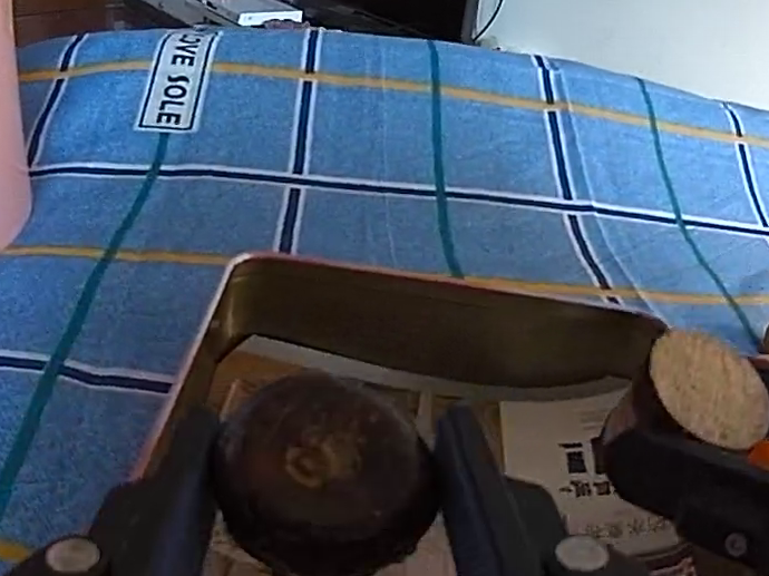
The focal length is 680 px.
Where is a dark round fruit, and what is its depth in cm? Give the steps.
Position in the image: (325, 476)
Edge pixels: (214, 477), (436, 477)
Span in the image = 436 - 214 = 222 px
True span ≈ 3.4 cm
Distance = focal length * true span / span in the image = 680 * 3.4 / 222 = 10.4 cm
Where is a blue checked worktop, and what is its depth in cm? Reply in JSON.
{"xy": [459, 184], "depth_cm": 37.0}
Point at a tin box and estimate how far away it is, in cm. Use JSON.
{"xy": [437, 301], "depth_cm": 22.0}
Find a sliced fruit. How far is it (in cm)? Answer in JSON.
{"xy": [704, 401], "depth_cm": 12.6}
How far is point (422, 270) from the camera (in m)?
0.305
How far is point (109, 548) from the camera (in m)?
0.079
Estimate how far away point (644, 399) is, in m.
0.129
